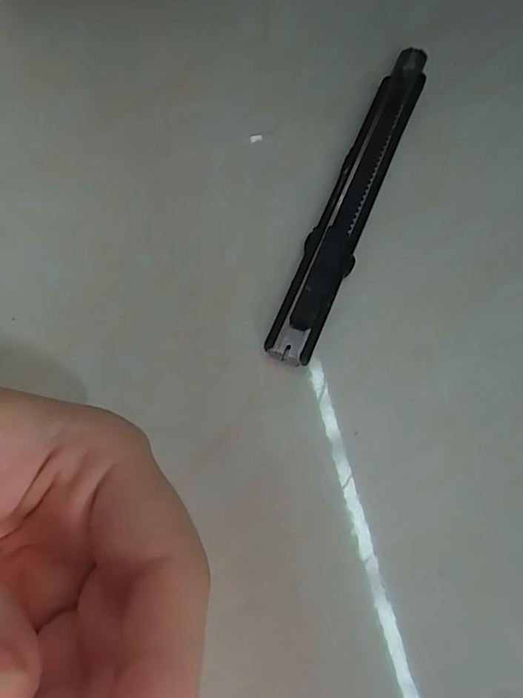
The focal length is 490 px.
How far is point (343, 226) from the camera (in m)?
0.164
